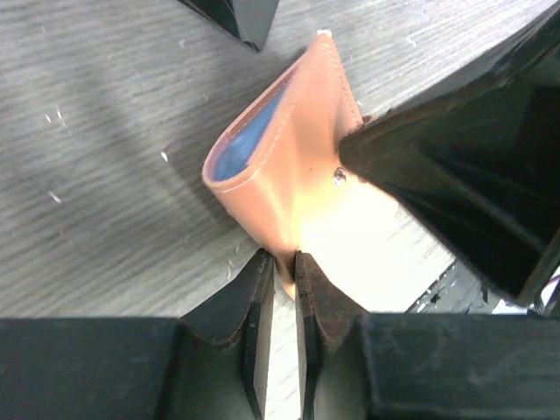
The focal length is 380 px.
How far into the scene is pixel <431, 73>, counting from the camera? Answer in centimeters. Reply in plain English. The distance between the lens and pixel <431, 73> is 21 cm.
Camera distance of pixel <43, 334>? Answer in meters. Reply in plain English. The camera sees pixel <43, 334> at a depth of 0.03 m.
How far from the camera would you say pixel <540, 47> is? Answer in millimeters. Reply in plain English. Relative to the camera, pixel <540, 47> sits at a depth of 73 mm.
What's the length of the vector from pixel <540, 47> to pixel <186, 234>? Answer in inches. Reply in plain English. The straight-line distance between pixel <540, 47> and pixel <186, 234> is 5 in.
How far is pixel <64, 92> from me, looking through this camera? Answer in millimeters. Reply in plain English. From the viewpoint of this photo, pixel <64, 92> is 105 mm away.
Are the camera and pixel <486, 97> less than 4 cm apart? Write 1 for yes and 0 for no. 0
